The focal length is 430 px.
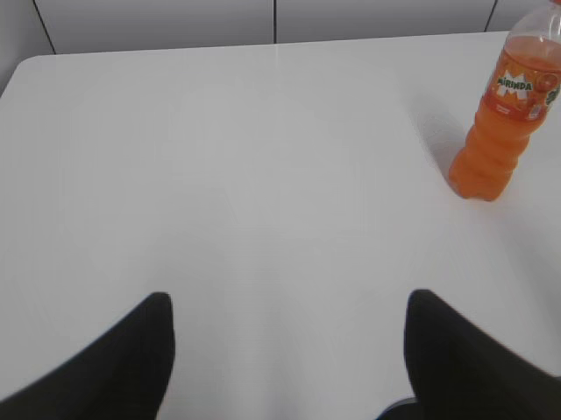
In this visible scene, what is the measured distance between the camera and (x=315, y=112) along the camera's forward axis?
585 mm

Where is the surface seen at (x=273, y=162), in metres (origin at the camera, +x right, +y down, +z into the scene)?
(-0.008, -0.040, 0.517)

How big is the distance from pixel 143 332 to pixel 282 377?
27.1cm

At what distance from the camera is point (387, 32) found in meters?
0.78

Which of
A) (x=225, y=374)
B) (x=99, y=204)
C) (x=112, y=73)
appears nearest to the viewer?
(x=225, y=374)

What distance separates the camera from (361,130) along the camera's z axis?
557mm

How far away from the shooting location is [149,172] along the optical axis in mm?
506

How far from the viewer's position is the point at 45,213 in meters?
0.46

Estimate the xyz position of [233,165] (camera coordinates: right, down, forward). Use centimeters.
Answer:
(-5.6, -3.6, 51.3)

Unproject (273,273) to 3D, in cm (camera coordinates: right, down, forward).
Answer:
(-0.6, 7.4, 41.0)

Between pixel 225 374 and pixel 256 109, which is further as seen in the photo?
pixel 256 109

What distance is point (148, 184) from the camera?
0.49m

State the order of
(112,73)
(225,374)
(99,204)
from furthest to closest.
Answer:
1. (112,73)
2. (99,204)
3. (225,374)

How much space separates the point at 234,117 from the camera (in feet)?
1.90

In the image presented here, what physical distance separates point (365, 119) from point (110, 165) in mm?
327

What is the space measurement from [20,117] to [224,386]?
46.2cm

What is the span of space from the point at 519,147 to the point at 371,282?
0.656ft

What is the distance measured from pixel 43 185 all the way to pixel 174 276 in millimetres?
207

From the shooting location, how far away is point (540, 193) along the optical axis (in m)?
0.48

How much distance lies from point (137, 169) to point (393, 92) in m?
0.36

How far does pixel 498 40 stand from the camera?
71.5 cm

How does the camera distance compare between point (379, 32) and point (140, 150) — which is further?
point (379, 32)

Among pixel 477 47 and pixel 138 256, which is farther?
pixel 477 47
